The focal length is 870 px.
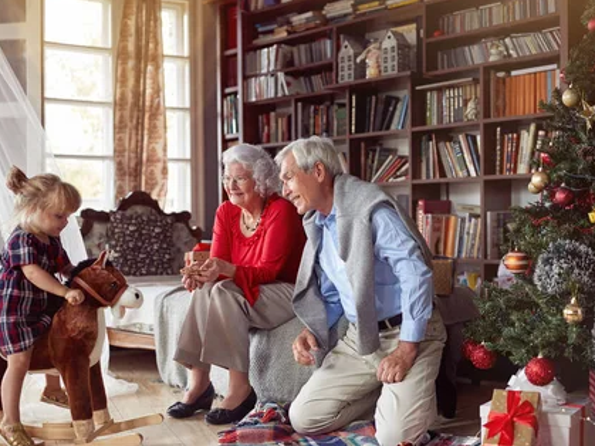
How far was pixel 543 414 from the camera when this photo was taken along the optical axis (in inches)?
97.1

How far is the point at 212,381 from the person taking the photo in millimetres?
3514

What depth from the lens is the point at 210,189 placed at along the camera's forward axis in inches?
266

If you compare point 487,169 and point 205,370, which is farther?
point 487,169

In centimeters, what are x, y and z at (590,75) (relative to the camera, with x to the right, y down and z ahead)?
(93, -47, 276)

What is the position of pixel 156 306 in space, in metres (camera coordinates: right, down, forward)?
(-0.63, 0.37, 3.87)

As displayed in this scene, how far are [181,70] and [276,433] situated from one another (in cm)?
436

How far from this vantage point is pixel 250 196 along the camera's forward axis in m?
3.43

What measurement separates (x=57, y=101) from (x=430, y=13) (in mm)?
2735

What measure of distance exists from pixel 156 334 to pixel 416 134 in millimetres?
2185

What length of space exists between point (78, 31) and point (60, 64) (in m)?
0.28

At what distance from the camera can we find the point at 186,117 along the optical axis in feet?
22.3

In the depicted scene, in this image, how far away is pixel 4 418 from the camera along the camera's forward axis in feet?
8.96

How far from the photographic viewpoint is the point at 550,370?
8.40ft

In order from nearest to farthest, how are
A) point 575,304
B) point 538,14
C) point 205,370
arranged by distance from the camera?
point 575,304 < point 205,370 < point 538,14

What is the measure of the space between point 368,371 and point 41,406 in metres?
1.29

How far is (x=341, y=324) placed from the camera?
312cm

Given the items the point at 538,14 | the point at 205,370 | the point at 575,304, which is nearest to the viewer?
the point at 575,304

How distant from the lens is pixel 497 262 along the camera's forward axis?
4840 mm

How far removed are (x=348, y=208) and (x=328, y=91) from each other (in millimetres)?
2906

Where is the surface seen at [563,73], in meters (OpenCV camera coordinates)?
(0.86, -0.48, 2.82)

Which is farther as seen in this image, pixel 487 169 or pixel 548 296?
pixel 487 169

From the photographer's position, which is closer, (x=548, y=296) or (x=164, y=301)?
(x=548, y=296)
